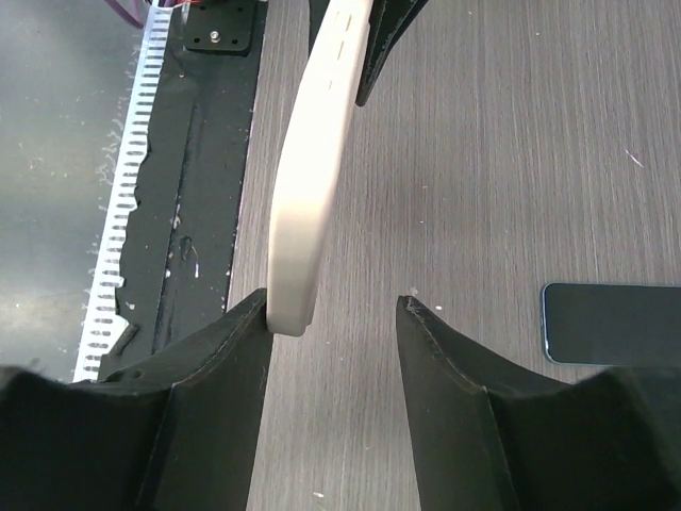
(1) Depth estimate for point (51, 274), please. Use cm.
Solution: That's 38.5 cm.
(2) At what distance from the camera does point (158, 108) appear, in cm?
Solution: Looks like 41.9 cm.
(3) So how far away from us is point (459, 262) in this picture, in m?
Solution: Estimated at 0.377 m.
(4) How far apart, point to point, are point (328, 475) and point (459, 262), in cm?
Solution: About 21.4 cm, straight-line.
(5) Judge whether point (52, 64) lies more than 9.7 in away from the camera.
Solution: Yes.
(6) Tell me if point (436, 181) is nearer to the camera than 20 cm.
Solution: No.
